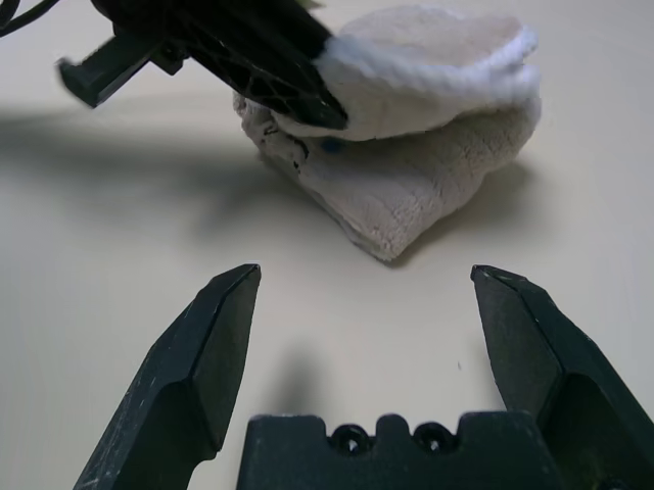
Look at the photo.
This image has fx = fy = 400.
### What's the depth of the spot at pixel <117, 97> in this frame? (Unit: centimetres) Number only.
29.7

### Estimate the distance from the camera to the spot at pixel <260, 165>. (Unit: centimetres) Number only.
23.7

### ok so the spot at pixel <225, 26> and the spot at pixel <288, 290>, which one is further away from the camera in this shot
spot at pixel <288, 290>

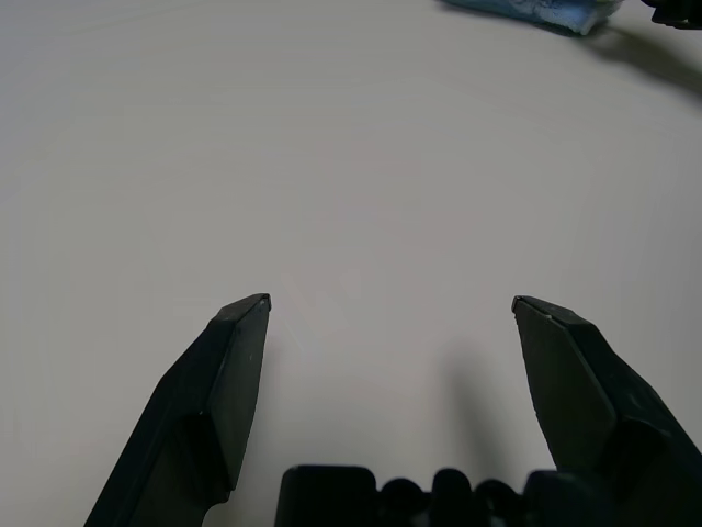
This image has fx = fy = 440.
### What's the depth of the spot at pixel <82, 126> in this frame? (Unit: centimetres) Number only.
28.1

### Estimate the distance from the camera to the spot at pixel <30, 277>. (Unit: centimetres) Number only.
19.3

### ok so the spot at pixel <32, 27> and the spot at pixel <53, 323>, which one is further away from the camera in this shot
spot at pixel <32, 27>

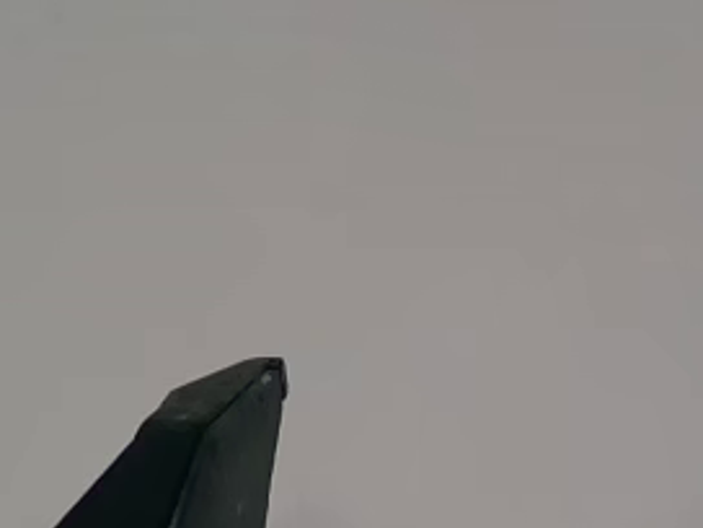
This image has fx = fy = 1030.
### What's the depth of the spot at pixel <422, 125> in this frame? (Unit: centimetres) Number only.
29.2

### Estimate the distance from the camera to the spot at pixel <280, 262>. (Unit: centimetres) Number only.
25.1

### ok so the spot at pixel <109, 27> and the spot at pixel <693, 498>, which one is further away from the camera in this shot
spot at pixel <109, 27>

